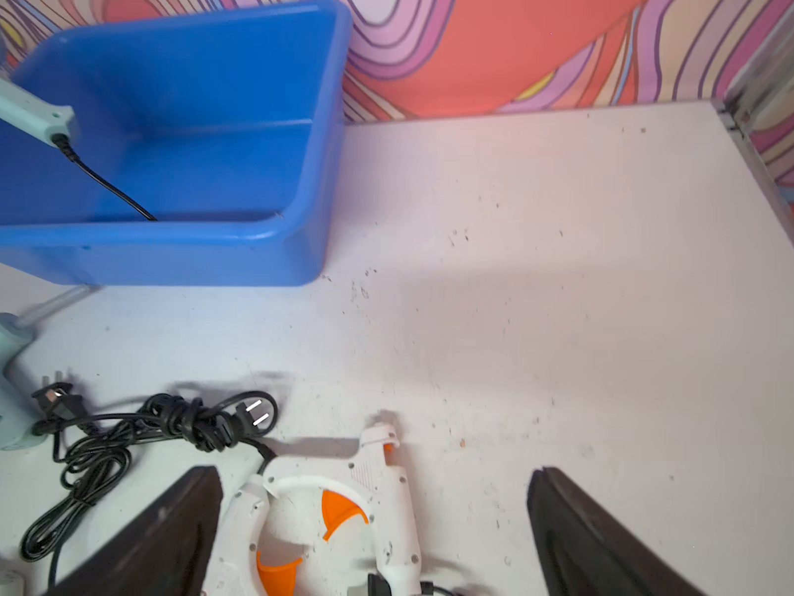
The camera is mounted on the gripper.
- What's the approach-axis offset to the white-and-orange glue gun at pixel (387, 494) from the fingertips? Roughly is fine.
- Around 11 centimeters.
